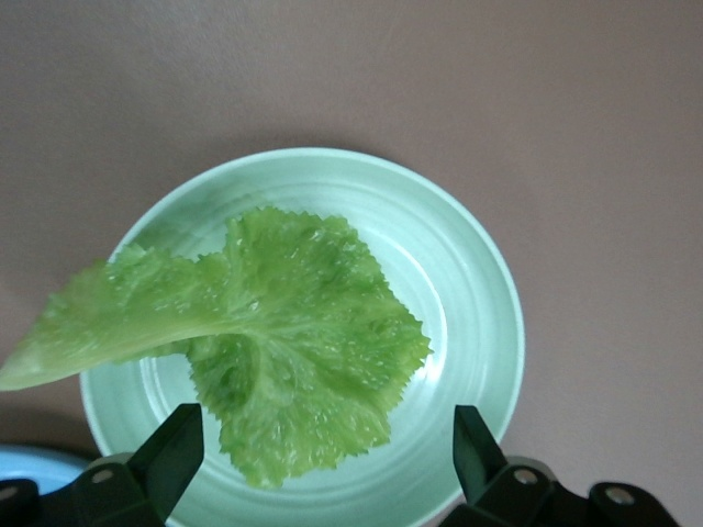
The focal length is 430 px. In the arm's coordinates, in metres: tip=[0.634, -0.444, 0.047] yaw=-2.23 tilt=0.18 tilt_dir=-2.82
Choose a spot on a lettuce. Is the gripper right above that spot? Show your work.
Lettuce: pixel (291, 328)
Going straight down, the gripper lands at: (321, 386)
Gap right in the image ≈ -0.012 m
Gap up in the image ≈ 0.030 m
Image right, in the arm's axes = (cos(yaw), sin(yaw)) = (cos(-2.23), sin(-2.23)) = (-0.612, -0.790)
Image up, in the arm's axes = (-sin(yaw), cos(yaw)) = (0.790, -0.612)
Move = gap right * image right + gap up * image up = -0.012 * (-0.612, -0.790) + 0.030 * (0.790, -0.612) = (0.031, -0.009) m
New position = tip + move = (0.634, -0.444) + (0.031, -0.009) = (0.665, -0.453) m
Length of the move = sqrt(0.031^2 + (-0.009)^2) = 0.032 m
Lined up (within 0.02 m)? 0.032 >= 0.02, so no
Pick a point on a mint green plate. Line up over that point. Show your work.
Mint green plate: pixel (443, 266)
Going straight down, the gripper lands at: (321, 386)
Gap right in the image ≈ 0.061 m
Gap up in the image ≈ 0.054 m
Image right, in the arm's axes = (cos(yaw), sin(yaw)) = (cos(-2.23), sin(-2.23)) = (-0.612, -0.790)
Image up, in the arm's axes = (-sin(yaw), cos(yaw)) = (0.790, -0.612)
Move = gap right * image right + gap up * image up = 0.061 * (-0.612, -0.790) + 0.054 * (0.790, -0.612) = (0.005, -0.081) m
New position = tip + move = (0.634, -0.444) + (0.005, -0.081) = (0.639, -0.525) m
Length of the move = sqrt(0.005^2 + (-0.081)^2) = 0.081 m
Already lined up (within 0.02 m)? 0.081 >= 0.02, so no
